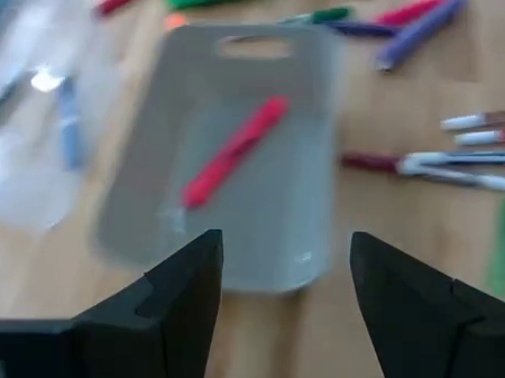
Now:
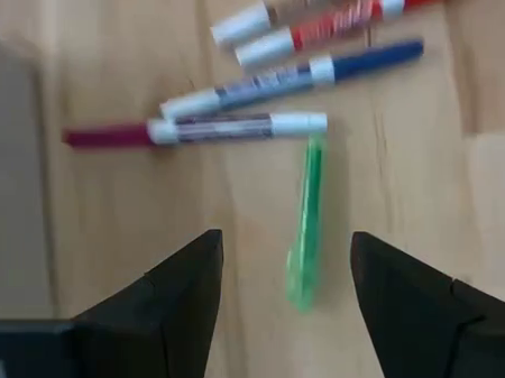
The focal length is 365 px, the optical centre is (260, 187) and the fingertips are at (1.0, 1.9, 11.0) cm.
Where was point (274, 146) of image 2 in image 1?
[480, 193]
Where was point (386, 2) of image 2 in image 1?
out of view
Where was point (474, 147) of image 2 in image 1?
out of view
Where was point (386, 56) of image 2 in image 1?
out of view
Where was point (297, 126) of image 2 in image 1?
[500, 184]
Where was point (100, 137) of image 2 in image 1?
[365, 161]
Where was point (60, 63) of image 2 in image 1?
[341, 113]
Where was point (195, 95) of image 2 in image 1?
[432, 152]
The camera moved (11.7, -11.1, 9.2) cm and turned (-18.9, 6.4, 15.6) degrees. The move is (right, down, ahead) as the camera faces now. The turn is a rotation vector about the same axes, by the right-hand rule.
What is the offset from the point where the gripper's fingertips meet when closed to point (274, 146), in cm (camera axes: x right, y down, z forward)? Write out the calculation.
Match in image 1: (480, 193)
Lens distortion: small
Corrected for the turn = (480, 193) rotated by (18.9, -6.4, -15.6) degrees = (419, 17)
Shift in x = 419 - 274 = 145 px
Pixels from centre = 419 - 260 = 159 px
Depth = (focal length * move right - pixels from centre * move ahead) / shift = (365 * 11.7 - 159 * 9.2) / 145 = (4270.5 - 1462.8) / 145 = 2807.7 / 145 = 19.4 cm
Right of the camera = (x - centre x) * depth / focal length = (274 - 260) * 19.4 / 365 = 0.7 cm
Down from the camera = (y - centre y) * depth / focal length = (146 - 187) * 19.4 / 365 = -2.2 cm
Offset = (right, down, depth) - fingertips = (0.7, -2.2, 19.4) - (1.0, 1.9, 11.0) = (-0.3, -4.1, 8.4) cm
Is that point where the fingertips would close? no
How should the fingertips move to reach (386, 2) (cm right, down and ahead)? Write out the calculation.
Match in image 1: out of view, so can't triangulate
Depth ≈ 18.5 cm
Right of the camera ≈ 6.5 cm
Down from the camera ≈ -9.5 cm
Offset = (right, down, depth) - fingertips = (6.5, -9.5, 18.5) - (1.0, 1.9, 11.0) = (5.5, -11.4, 7.5) cm
Is that point where the fingertips would close? no
